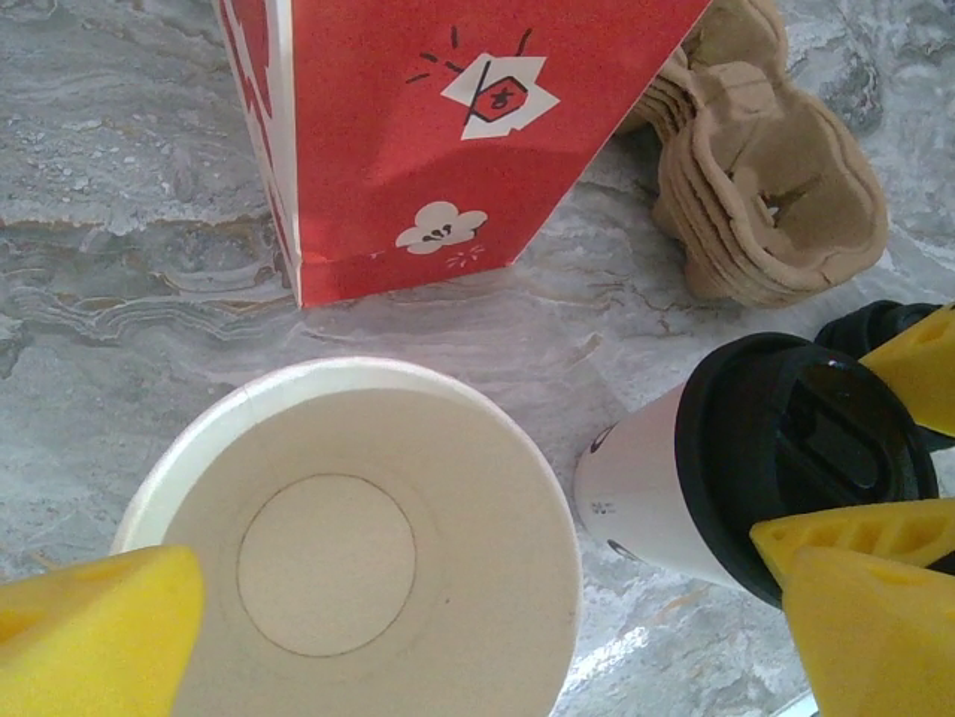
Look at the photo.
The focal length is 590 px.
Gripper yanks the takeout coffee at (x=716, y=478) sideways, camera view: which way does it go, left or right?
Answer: left
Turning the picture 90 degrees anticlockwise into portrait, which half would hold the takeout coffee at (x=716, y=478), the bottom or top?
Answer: top
